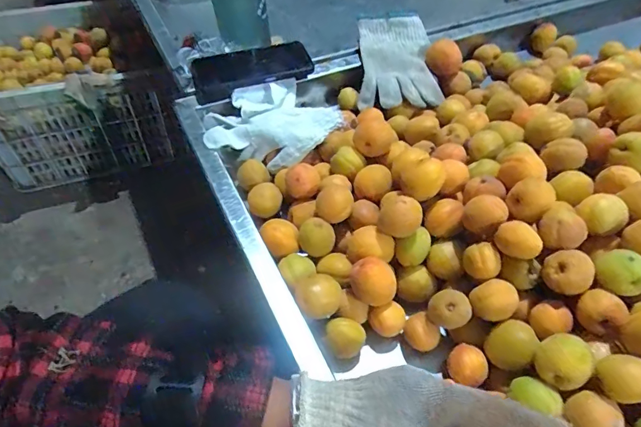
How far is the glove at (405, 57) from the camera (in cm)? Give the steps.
Edges: (394, 16), (394, 108)
Physical size: about 13.8 cm
Size in the image = 108 - 16 = 92 px
Focal length: about 410 px
Distance from the camera = focal length * physical size / size in the image = 410 * 13.8 / 92 = 61.5 cm
